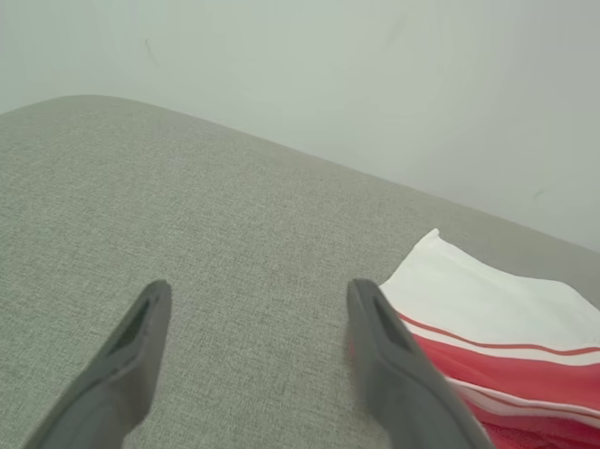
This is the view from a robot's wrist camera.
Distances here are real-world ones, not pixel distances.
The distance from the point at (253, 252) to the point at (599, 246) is 59.7 cm.
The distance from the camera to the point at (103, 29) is 63.2 cm.
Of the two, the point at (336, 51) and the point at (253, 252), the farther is the point at (336, 51).
